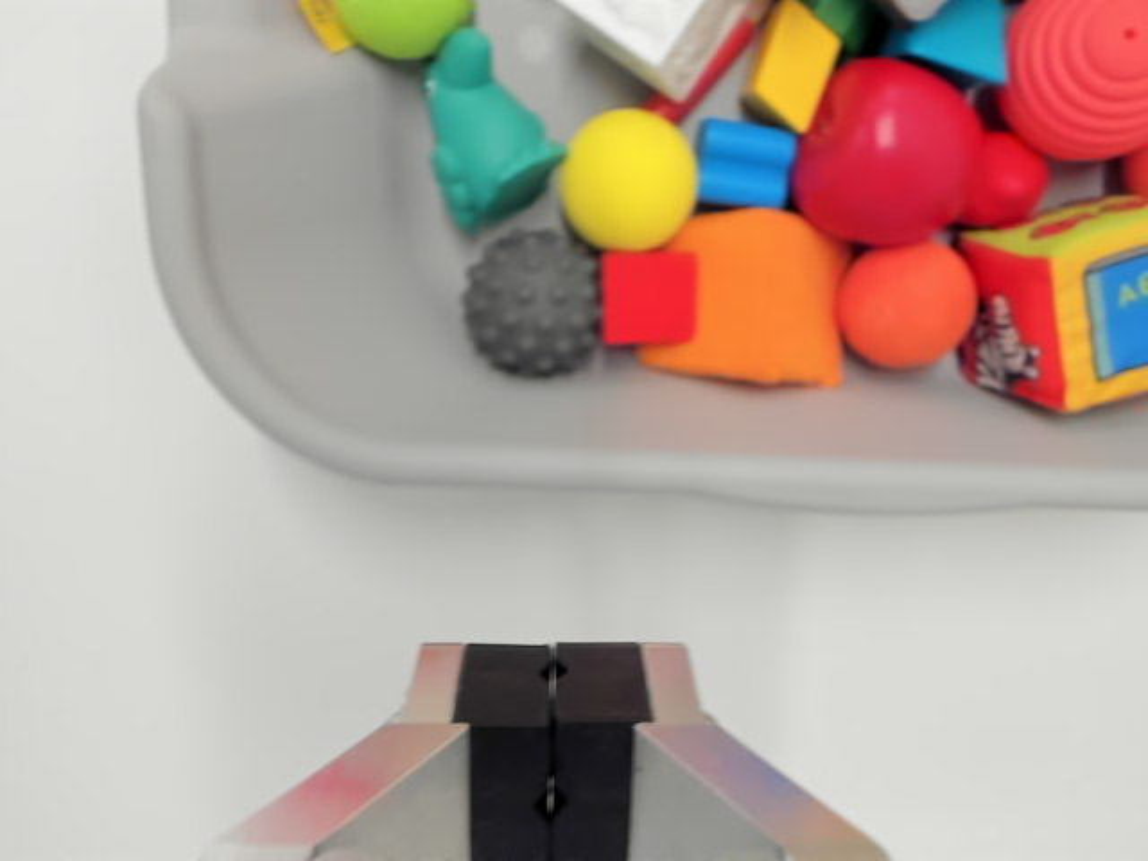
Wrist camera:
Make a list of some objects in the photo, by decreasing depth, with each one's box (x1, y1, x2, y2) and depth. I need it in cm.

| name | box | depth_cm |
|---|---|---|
| red cube | [601, 253, 698, 346] | 41.6 |
| blue toy block | [698, 118, 798, 208] | 41.1 |
| orange ball | [838, 242, 978, 370] | 40.8 |
| orange fabric beanbag | [639, 210, 850, 386] | 40.5 |
| red apple toy | [960, 133, 1051, 228] | 40.3 |
| dark gray spiky ball | [465, 230, 601, 378] | 39.4 |
| yellow toy block | [743, 0, 841, 135] | 39.1 |
| yellow ball | [561, 109, 698, 251] | 38.8 |
| teal toy figure | [427, 27, 567, 231] | 38.8 |
| colorful soft toy block | [961, 197, 1148, 413] | 38.7 |
| blue toy block | [883, 0, 1008, 84] | 38.3 |
| gray plastic bin | [142, 0, 1148, 509] | 38.1 |
| red apple toy | [793, 57, 985, 246] | 37.7 |
| colorful soft toy block | [558, 0, 753, 100] | 36.3 |

